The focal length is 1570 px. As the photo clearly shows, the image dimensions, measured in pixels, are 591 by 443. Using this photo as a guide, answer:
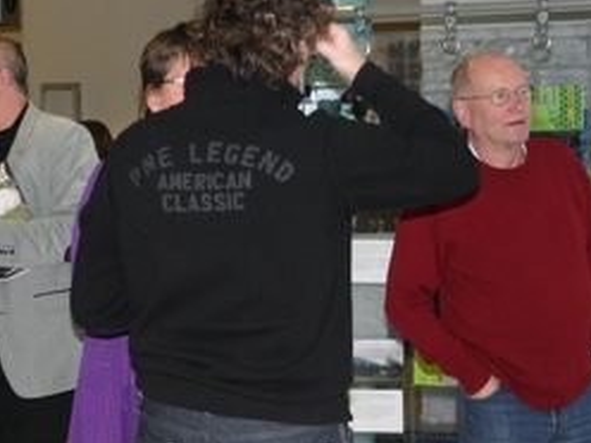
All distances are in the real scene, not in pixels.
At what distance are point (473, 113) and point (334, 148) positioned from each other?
1.20 metres

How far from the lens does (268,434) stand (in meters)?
2.57

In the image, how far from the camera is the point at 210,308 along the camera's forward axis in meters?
2.58

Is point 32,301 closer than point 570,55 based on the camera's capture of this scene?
Yes

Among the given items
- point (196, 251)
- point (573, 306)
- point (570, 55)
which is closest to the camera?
point (196, 251)

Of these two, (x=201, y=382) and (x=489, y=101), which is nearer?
(x=201, y=382)

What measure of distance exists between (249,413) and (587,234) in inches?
58.5

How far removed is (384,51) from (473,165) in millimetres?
2773

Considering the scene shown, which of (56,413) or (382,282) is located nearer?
(56,413)

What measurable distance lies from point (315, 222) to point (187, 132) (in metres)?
0.27

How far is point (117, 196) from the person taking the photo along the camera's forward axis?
8.80ft

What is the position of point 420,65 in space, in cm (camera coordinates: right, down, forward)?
(42, -53, 532)

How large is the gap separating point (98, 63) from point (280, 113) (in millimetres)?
11802

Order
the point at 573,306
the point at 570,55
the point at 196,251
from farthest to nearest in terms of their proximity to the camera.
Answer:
the point at 570,55
the point at 573,306
the point at 196,251

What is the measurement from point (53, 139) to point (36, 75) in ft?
35.3

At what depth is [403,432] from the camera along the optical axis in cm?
541

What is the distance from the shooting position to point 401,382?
5416mm

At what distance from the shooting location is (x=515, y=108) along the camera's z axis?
12.0ft

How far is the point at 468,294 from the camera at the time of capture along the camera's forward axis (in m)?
3.67

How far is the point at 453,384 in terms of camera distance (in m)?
5.39

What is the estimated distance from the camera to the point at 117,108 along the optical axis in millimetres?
14162

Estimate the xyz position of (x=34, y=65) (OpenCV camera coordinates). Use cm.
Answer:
(-243, -145, 1449)

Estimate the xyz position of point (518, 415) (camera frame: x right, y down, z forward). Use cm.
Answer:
(51, 44, 364)
